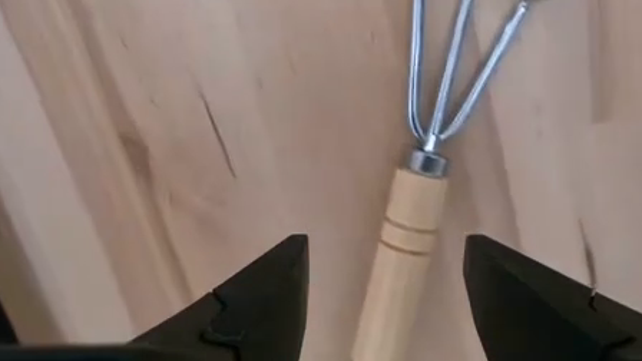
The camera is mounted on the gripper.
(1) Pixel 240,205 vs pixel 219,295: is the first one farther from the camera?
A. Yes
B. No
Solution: A
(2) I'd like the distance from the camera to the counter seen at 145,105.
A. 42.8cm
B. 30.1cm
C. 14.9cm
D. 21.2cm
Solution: C
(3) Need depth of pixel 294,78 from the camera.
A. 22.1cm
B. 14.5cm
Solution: B
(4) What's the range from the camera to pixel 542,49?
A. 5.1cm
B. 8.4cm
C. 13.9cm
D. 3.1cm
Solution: C
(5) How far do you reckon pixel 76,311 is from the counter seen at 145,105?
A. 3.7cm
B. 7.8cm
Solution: B
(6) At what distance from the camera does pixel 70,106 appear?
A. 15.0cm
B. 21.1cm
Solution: A
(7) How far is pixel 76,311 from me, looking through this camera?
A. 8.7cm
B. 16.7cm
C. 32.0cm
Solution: B
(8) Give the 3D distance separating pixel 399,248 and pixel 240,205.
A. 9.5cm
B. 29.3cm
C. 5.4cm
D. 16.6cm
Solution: C
